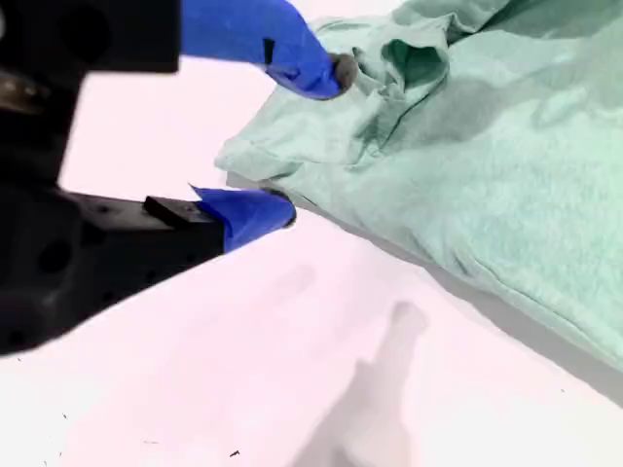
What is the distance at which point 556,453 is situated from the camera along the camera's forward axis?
0.408ft

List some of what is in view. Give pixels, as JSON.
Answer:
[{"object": "counter", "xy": [293, 370]}, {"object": "shirt", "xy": [487, 165]}]
